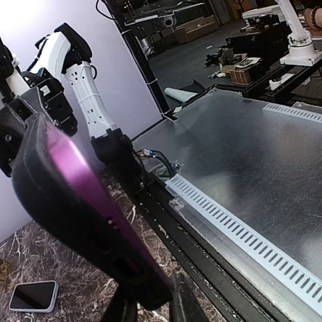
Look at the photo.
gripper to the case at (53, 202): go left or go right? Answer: left
